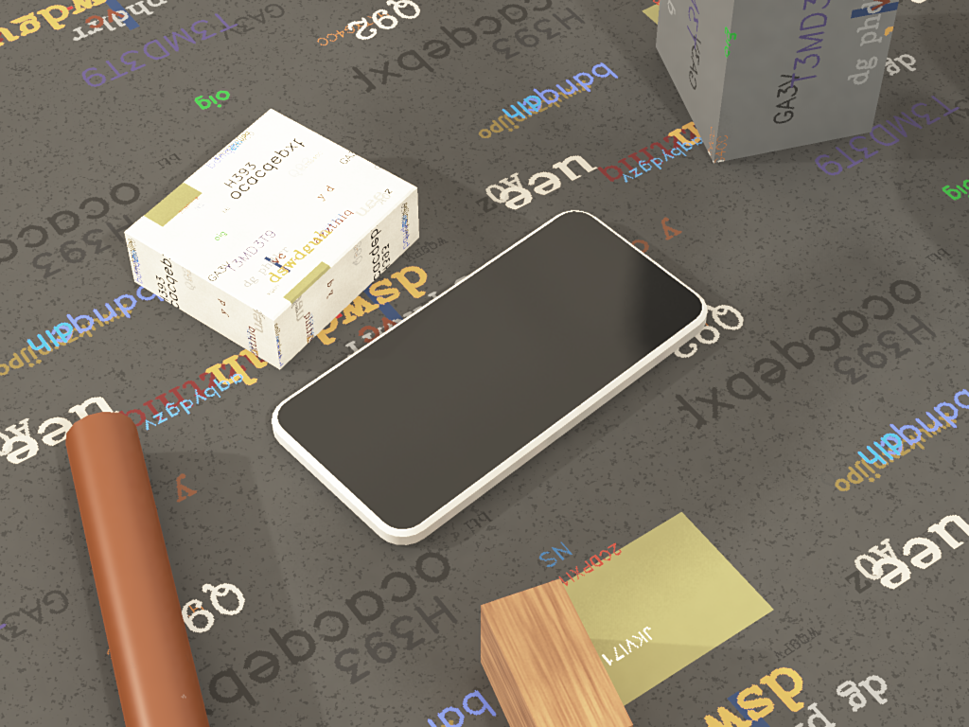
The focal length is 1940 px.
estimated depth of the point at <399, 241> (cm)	74.6
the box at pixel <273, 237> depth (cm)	71.9
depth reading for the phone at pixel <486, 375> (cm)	70.4
